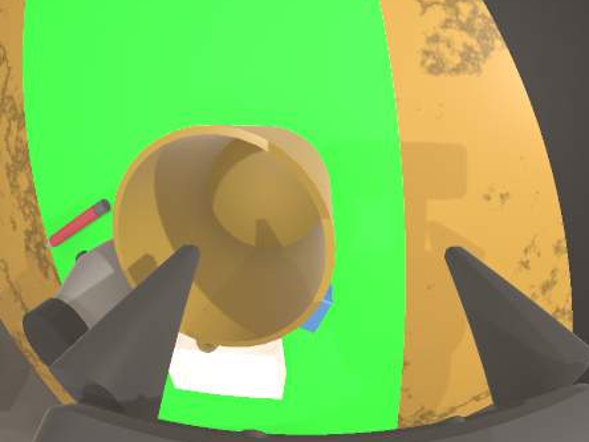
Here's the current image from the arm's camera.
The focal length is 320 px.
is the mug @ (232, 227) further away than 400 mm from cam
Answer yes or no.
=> no
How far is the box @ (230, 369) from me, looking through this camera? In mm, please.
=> 222 mm or so.
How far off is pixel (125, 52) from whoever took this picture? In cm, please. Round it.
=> 19 cm or so.
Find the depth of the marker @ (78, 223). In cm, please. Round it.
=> Estimated at 23 cm.
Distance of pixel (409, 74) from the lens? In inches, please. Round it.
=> The camera is 7 in from pixel (409, 74).
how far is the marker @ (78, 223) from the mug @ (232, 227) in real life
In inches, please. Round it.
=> About 5 in.
